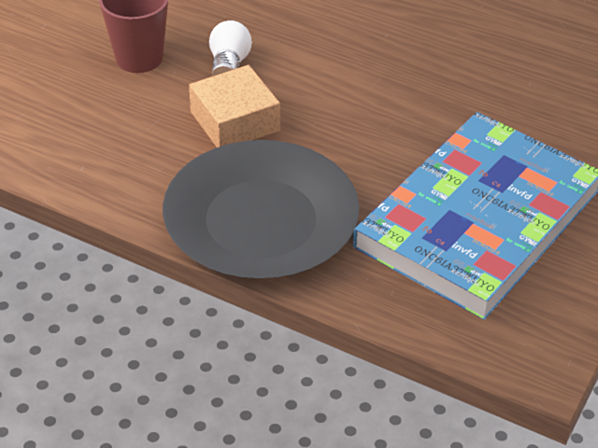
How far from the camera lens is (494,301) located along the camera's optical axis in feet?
3.764

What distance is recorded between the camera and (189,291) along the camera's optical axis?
7.021 feet

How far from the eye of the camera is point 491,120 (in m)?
1.286

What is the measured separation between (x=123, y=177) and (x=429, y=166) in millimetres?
287

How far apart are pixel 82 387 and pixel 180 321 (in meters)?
0.191

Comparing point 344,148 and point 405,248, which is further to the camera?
point 344,148

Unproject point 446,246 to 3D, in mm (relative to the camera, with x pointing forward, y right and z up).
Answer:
(1168, 128, -20)

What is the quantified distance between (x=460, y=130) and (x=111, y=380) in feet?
3.004

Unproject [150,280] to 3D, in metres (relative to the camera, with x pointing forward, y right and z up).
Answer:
(2.156, -0.239, -0.091)

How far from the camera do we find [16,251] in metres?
2.197

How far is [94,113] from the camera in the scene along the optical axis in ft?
4.345

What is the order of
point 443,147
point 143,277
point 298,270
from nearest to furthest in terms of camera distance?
point 298,270 < point 443,147 < point 143,277

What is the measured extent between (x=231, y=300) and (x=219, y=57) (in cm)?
28.2

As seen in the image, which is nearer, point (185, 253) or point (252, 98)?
point (185, 253)

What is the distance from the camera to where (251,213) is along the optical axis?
122.3 centimetres

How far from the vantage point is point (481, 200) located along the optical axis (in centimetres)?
120.9

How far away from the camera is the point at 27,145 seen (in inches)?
50.81
